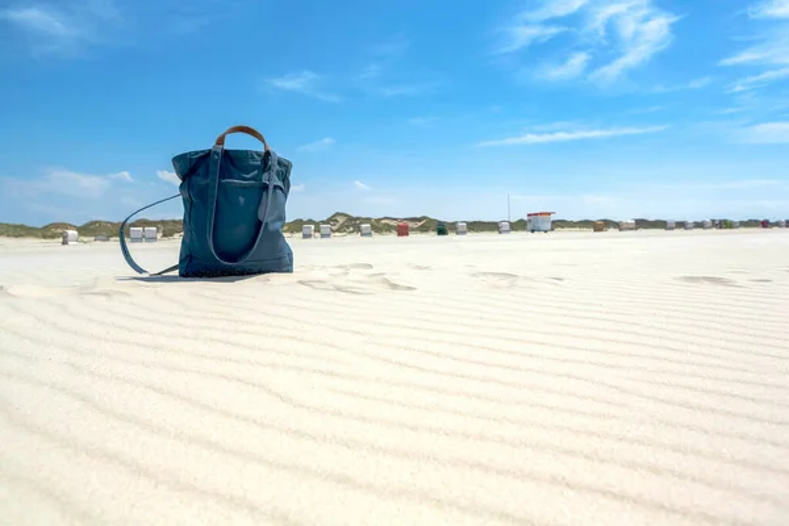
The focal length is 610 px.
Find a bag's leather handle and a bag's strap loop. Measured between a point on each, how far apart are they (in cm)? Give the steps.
Bag's leather handle: pixel (242, 130), depth: about 186.5 cm
Bag's strap loop: pixel (216, 190), depth: about 175.0 cm
Offset in the image plane: about 19.9 cm
Depth offset = 186.5 - 175.0 = 11.5 cm
Straight-line distance = sqrt(offset in the image plane^2 + depth offset^2) = sqrt(19.9^2 + 11.5^2) = 23.0 cm
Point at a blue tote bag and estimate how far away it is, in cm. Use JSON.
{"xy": [229, 211], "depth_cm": 178.8}
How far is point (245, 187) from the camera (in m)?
1.807
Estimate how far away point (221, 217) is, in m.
1.786
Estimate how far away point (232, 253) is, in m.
1.838
